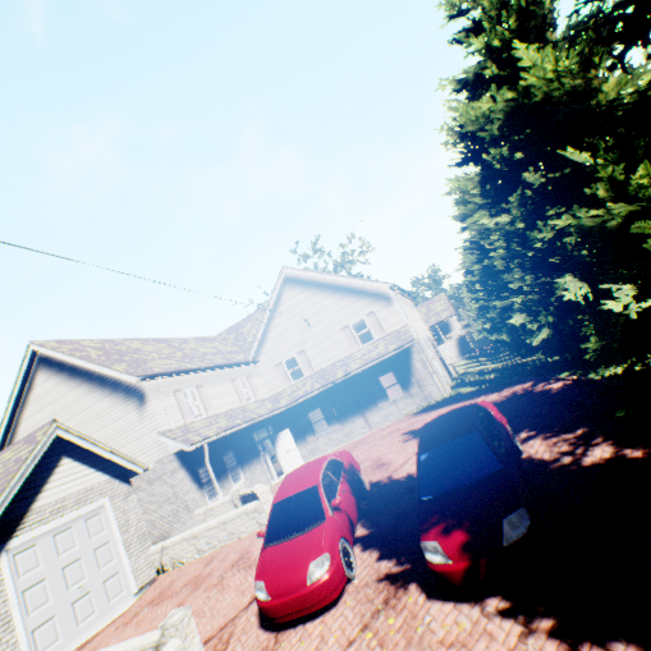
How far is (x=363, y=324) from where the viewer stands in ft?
110

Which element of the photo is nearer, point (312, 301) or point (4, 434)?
point (4, 434)

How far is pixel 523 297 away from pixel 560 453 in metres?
11.9

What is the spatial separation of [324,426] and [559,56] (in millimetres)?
25467

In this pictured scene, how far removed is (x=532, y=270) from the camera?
1494 centimetres

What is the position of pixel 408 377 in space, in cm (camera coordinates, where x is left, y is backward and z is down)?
(-462, -2388, 291)

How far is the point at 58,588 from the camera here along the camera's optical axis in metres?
11.3

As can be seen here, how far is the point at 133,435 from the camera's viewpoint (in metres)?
17.6

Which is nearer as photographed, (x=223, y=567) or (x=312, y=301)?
(x=223, y=567)

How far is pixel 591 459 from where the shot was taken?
831cm

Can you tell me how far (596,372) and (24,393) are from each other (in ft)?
78.9

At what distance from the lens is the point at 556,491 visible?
7.93 m

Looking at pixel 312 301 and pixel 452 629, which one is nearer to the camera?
pixel 452 629

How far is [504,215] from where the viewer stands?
13.9 metres

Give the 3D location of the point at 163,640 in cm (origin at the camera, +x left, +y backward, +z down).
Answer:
(304, -788, 581)

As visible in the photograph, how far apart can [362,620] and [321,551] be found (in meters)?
1.29

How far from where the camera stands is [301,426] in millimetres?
25889

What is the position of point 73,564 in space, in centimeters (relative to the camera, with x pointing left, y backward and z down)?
(728, -1187, 685)

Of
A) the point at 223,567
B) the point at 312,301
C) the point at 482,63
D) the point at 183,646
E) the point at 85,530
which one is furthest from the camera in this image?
the point at 312,301

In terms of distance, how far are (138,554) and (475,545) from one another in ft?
39.2

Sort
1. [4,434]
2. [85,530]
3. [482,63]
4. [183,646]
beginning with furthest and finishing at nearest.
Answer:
[4,434]
[85,530]
[482,63]
[183,646]

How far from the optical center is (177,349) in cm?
2471

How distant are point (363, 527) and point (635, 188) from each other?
885 centimetres
